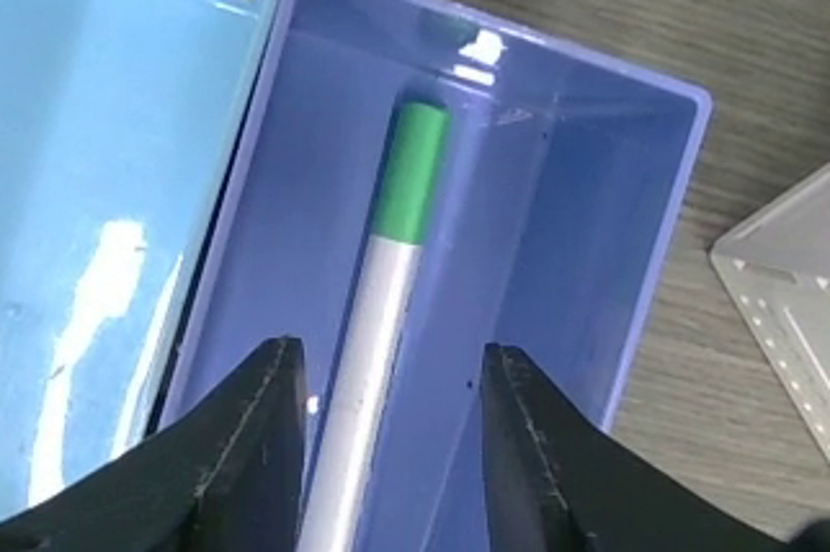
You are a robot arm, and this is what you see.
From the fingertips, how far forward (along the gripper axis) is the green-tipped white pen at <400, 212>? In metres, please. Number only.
0.064

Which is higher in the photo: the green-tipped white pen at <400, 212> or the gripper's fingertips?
the green-tipped white pen at <400, 212>

